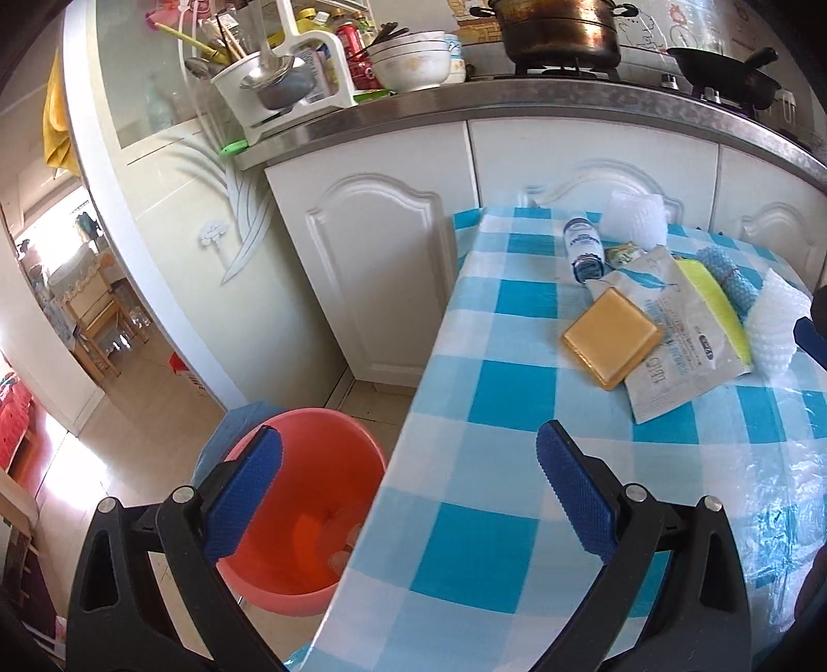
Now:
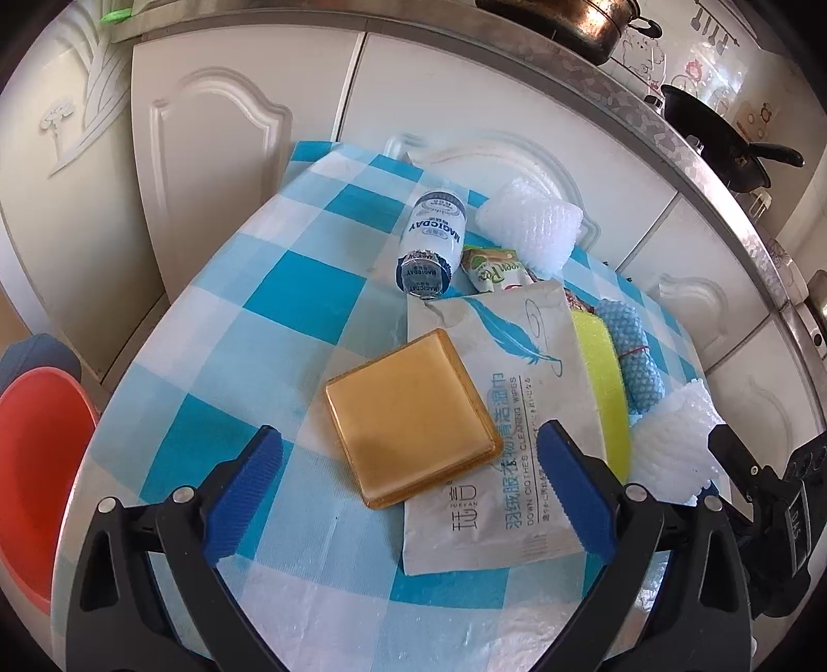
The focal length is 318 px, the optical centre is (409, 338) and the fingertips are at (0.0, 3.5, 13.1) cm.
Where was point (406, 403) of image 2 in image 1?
[609, 324]
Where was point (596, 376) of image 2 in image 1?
[703, 291]
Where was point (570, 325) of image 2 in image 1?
[676, 265]
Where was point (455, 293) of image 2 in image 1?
[610, 271]
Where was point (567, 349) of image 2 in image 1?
[678, 277]
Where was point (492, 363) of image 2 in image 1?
[643, 295]
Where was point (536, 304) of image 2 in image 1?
[653, 260]
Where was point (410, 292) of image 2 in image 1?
[585, 280]
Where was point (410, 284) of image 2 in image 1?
[583, 276]
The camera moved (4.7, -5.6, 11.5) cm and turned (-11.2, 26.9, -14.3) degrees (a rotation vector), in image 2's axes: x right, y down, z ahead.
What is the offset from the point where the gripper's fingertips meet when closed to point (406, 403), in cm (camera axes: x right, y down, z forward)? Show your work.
In image 1: (609, 324)
Lens distortion: too large to triangulate
Estimated depth ≈ 12.6 cm
Right of the camera = (x − centre x) × depth / focal length = (406 − 409) × 12.6 / 318 = -0.1 cm
Down from the camera = (y − centre y) × depth / focal length = (403 − 338) × 12.6 / 318 = 2.6 cm
From the fingertips = (right, down, depth) − fingertips = (-0.1, 2.6, 12.6) − (0.0, 3.5, 13.1) = (-0.1, -0.9, -0.5) cm
Would the fingertips close on that exact spot? yes
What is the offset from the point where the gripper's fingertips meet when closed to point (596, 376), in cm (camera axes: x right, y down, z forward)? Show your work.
In image 1: (703, 291)
Lens distortion: too large to triangulate
Estimated depth ≈ 16.1 cm
Right of the camera ≈ 10.9 cm
Down from the camera ≈ 2.2 cm
From the fingertips = (right, down, depth) − fingertips = (10.9, 2.2, 16.1) − (0.0, 3.5, 13.1) = (10.9, -1.3, 3.0) cm
Would the fingertips close on that exact spot? no
